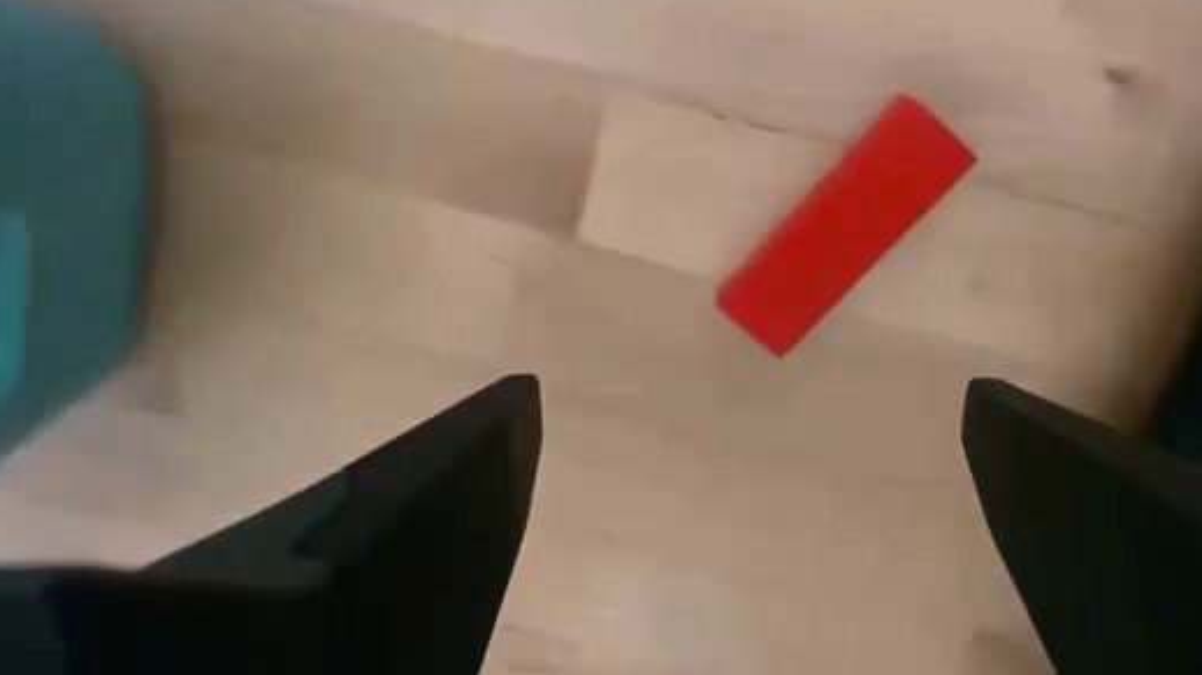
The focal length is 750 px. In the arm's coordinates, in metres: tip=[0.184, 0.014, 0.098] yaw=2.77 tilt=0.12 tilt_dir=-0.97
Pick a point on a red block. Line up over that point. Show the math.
Red block: pixel (848, 223)
Spot straight below the gripper: (766, 233)
Gap right in the picture ≈ 0.022 m
Gap up in the picture ≈ 0.004 m
Picture right, in the arm's axes = (cos(yaw), sin(yaw)) = (cos(2.77), sin(2.77)) = (-0.932, 0.363)
Picture up, in the arm's axes = (-sin(yaw), cos(yaw)) = (-0.363, -0.932)
Move = gap right × picture right + gap up × picture up = 0.022 × (-0.932, 0.363) + 0.004 × (-0.363, -0.932) = (-0.022, 0.004) m
Target = tip + move = (0.184, 0.014) + (-0.022, 0.004) = (0.162, 0.018) m
Distance to move = √((-0.022)² + 0.004²) = 0.022 m
Already lined up (within 0.02 m)? 0.022 ≥ 0.02, so no
